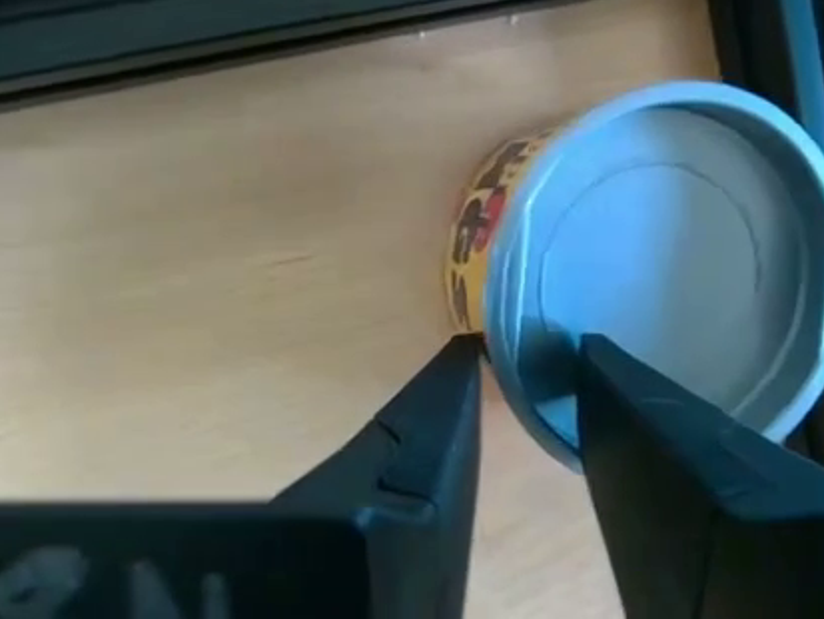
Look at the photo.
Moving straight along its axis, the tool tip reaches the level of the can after 7 mm.
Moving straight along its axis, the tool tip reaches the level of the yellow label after 13 mm.
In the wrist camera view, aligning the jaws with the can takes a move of 20 mm to the right and 22 mm up.
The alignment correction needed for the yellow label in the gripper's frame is 8 mm to the left and 26 mm up.
